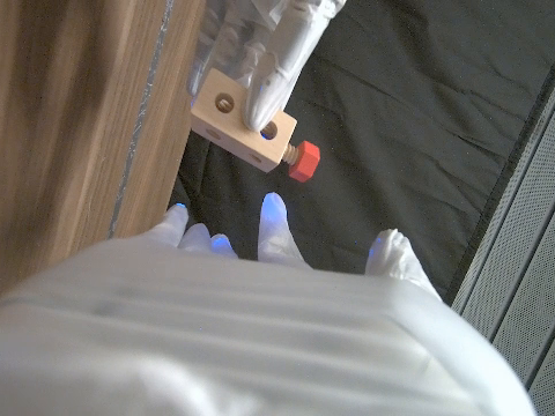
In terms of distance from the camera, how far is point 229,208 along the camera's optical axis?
628mm

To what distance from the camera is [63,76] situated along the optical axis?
0.647ft

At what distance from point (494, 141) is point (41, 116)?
0.915m

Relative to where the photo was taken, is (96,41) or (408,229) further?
(408,229)

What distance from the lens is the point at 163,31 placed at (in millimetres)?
330

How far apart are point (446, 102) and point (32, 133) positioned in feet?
2.645

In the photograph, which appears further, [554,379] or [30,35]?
[554,379]

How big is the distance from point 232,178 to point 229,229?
117mm

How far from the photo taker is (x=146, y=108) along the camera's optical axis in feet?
1.135

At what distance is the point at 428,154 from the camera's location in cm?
69.0

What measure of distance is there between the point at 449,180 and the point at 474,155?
8.8cm

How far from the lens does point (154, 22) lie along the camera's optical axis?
0.989 feet

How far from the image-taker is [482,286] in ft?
4.301

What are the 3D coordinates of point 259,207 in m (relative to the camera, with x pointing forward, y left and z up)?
(0.641, 0.047, 0.001)

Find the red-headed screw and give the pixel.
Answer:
(304, 158)

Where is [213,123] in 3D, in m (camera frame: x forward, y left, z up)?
(0.151, 0.038, 0.046)

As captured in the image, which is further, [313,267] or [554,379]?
[554,379]

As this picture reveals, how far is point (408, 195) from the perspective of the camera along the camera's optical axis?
69.7cm
